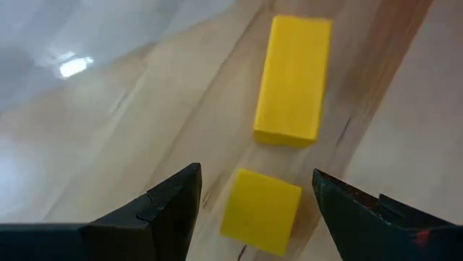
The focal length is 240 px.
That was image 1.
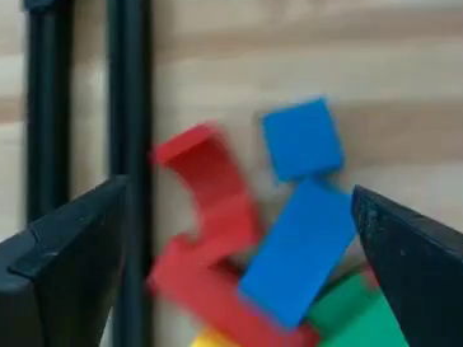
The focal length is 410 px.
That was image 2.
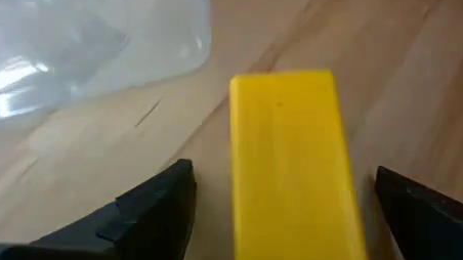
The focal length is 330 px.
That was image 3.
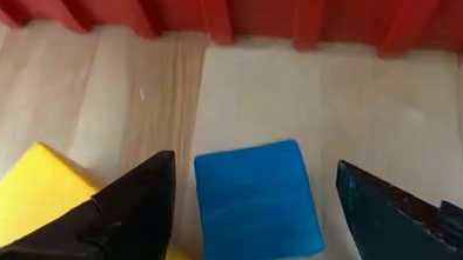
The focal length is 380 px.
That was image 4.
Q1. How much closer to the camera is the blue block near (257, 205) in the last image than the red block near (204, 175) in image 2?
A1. 10.4 centimeters

